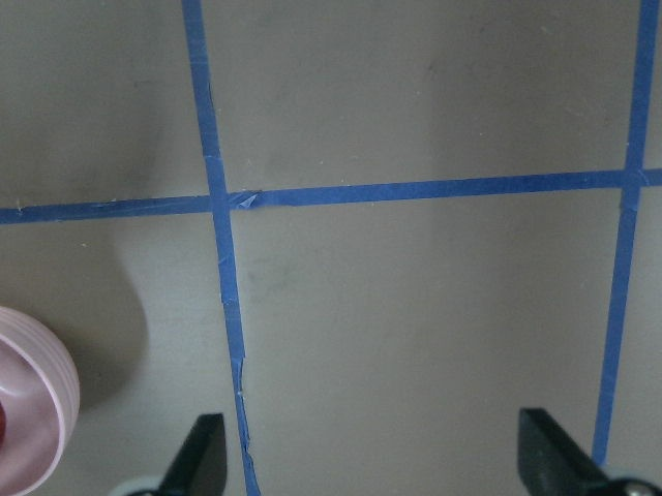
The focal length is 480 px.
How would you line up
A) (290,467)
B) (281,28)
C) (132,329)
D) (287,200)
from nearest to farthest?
(281,28) < (287,200) < (132,329) < (290,467)

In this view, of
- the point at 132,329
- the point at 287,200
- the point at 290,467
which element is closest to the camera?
the point at 287,200

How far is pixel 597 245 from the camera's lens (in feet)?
0.912

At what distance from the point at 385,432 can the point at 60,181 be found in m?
0.251

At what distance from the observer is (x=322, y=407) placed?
0.311m

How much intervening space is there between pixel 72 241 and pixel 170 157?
7.9 cm

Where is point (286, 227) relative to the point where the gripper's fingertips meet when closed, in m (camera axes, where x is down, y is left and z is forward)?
(-0.070, 0.039, 0.118)

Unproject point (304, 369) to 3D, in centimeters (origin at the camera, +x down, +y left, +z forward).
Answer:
(7.6, 1.8, 30.4)

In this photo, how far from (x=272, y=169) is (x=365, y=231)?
64 millimetres

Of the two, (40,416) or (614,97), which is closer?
(614,97)

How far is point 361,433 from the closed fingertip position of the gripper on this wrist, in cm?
16.8

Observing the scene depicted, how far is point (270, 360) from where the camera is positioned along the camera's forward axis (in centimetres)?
30.3

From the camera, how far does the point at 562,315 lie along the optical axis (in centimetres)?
29.1

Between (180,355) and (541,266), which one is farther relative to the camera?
(180,355)

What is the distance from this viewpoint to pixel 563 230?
0.905 feet

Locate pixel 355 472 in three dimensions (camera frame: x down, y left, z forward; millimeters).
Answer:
(151, -16, 325)

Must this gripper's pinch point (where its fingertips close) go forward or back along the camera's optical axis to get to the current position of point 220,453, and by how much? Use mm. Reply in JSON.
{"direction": "back", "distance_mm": 20}

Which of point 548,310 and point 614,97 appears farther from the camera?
point 548,310

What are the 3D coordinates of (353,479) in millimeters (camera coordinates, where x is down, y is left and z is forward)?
(157, -14, 327)

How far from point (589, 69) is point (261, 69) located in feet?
0.564

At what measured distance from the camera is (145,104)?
260 mm

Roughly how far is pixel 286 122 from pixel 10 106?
151 millimetres

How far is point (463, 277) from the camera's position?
0.933 ft

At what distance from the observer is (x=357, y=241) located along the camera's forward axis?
279 millimetres

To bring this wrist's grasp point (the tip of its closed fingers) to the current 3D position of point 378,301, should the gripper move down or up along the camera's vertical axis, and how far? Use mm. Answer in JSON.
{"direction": "up", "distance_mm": 27}

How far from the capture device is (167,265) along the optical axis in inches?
11.25

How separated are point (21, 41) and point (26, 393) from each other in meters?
0.209
